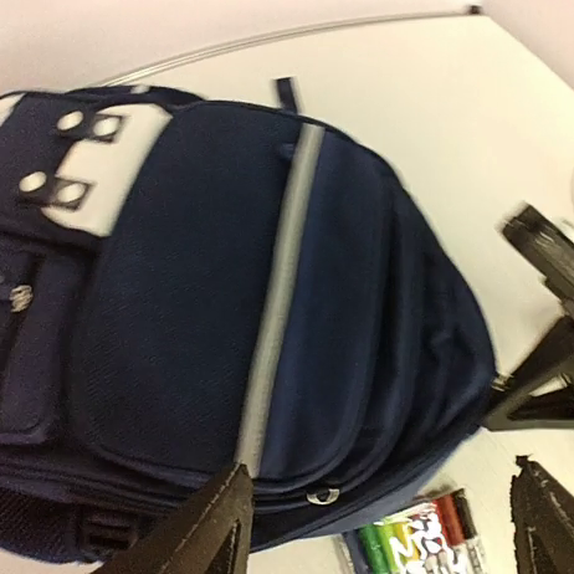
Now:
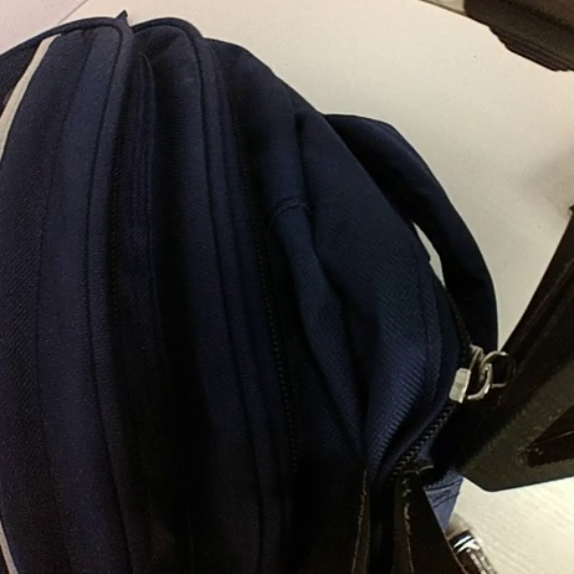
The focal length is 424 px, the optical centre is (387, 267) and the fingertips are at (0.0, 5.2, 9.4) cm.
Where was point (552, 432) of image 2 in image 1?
[521, 410]
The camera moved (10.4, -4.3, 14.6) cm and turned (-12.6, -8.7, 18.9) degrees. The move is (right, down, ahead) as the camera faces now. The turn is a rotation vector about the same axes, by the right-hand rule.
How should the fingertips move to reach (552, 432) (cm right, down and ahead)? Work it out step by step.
Same point in image 1: (521, 410)
Lens distortion: large, but it mostly cancels out here
With the camera's turn undone = (521, 410) rotated by (12.6, 8.7, -18.9) degrees = (614, 257)
Disparity in y = 257 − 432 = -175 px
Pixels from centre = 257 − 267 = -10 px
Depth = (focal length × move down − pixels from centre × move ahead) / disparity = (424 × (-4.3) − (-10) × 14.6) / (-175) = (-1823.2 − (-146)) / (-175) = -1677.2 / (-175) = 9.6 cm
Right of the camera ≈ 4.1 cm
Down from the camera ≈ 4.1 cm
From the fingertips = (right, down, depth) − fingertips = (4.1, 4.1, 9.6) − (0.0, 5.2, 9.4) = (4.1, -1.1, 0.2) cm
Between the fingers? maybe
